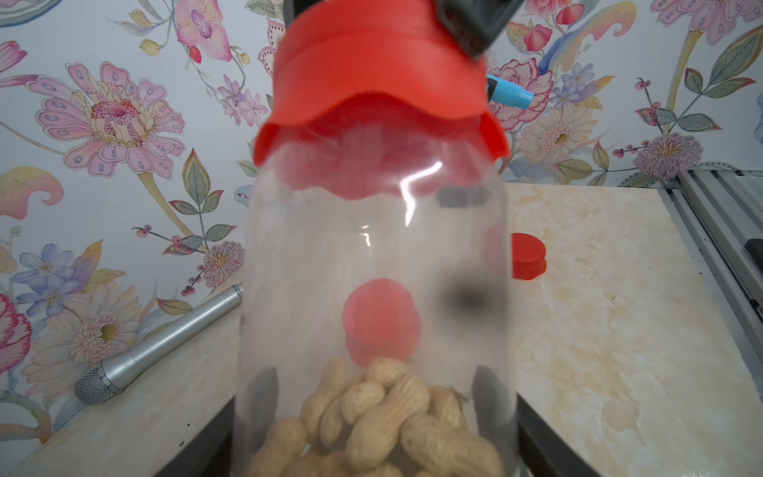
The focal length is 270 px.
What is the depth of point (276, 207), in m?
0.068
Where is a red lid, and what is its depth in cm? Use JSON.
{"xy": [528, 249], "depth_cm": 39.5}
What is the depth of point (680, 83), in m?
0.461
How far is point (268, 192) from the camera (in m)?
0.070
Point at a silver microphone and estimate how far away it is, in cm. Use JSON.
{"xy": [104, 381], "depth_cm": 34.4}
